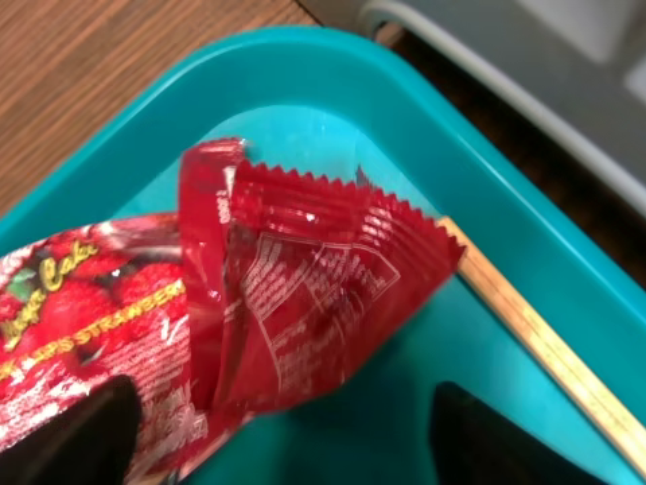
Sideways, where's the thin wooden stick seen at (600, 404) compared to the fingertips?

Roughly 2.8 inches right for the thin wooden stick seen at (600, 404).

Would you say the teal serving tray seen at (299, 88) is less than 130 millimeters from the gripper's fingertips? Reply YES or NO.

YES

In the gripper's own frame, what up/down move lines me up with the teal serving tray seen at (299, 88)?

The up/down move of the end effector in its own frame that lines it up with the teal serving tray seen at (299, 88) is 2.3 inches up.

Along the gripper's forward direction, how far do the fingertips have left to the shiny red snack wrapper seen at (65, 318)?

That'd be 0.5 inches.

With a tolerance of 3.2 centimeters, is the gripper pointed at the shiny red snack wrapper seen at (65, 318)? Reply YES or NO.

NO

